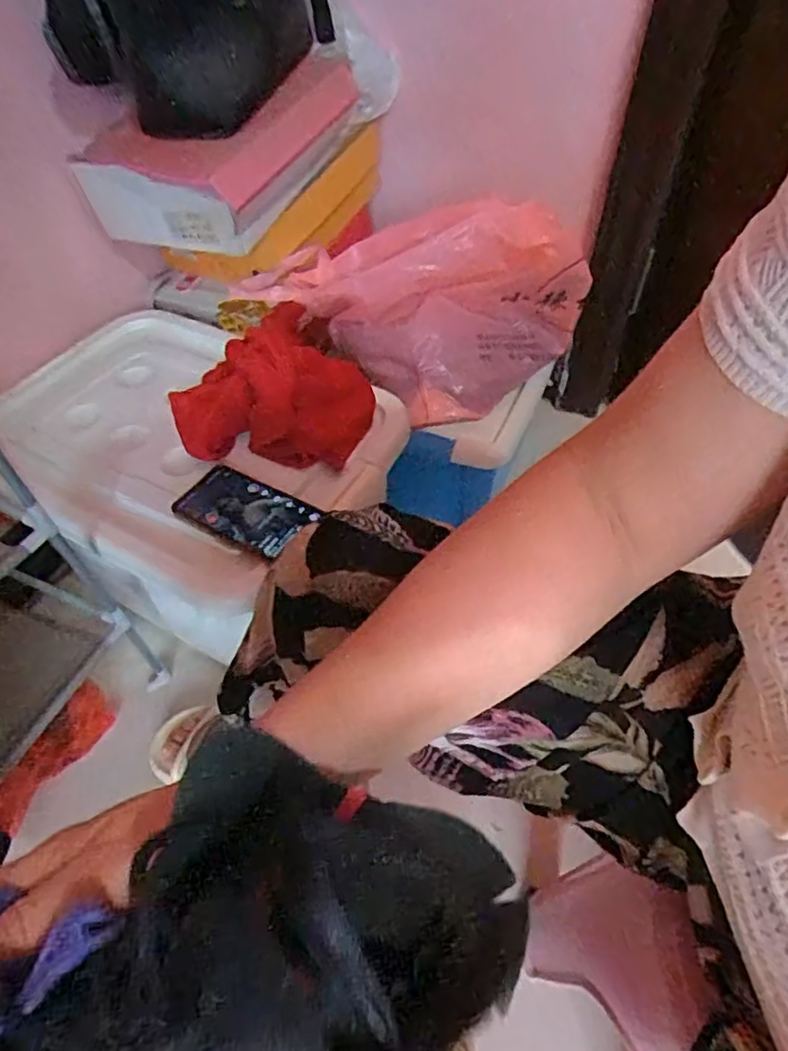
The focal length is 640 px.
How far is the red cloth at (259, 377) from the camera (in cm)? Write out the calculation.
Endpoints: (191, 457), (316, 344)
Physical span ≈ 18.7 cm
Span in the image = sqrt((316 - 191)^2 + (457 - 344)^2) = 169 px
Depth = focal length * physical span / span in the image = 640 * 18.7 / 169 = 70.8 cm
